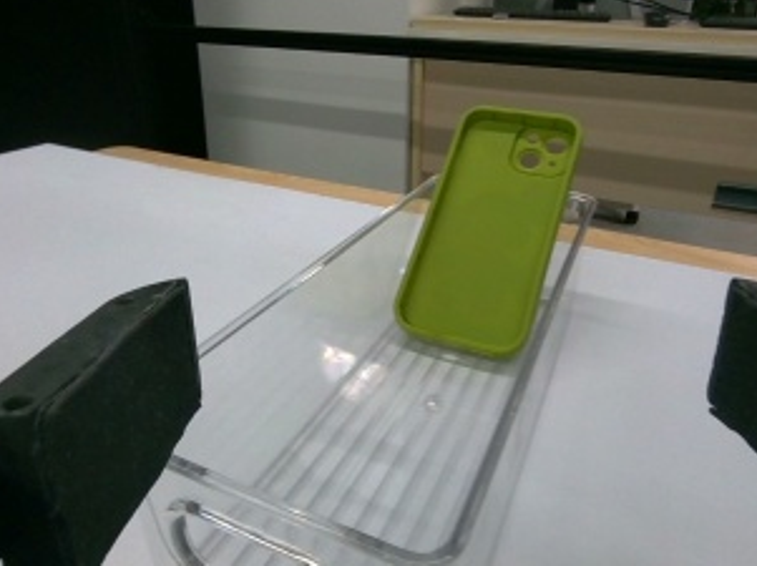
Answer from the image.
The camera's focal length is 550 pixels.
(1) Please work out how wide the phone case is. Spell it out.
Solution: three inches
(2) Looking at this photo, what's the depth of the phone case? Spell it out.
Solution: twelve inches
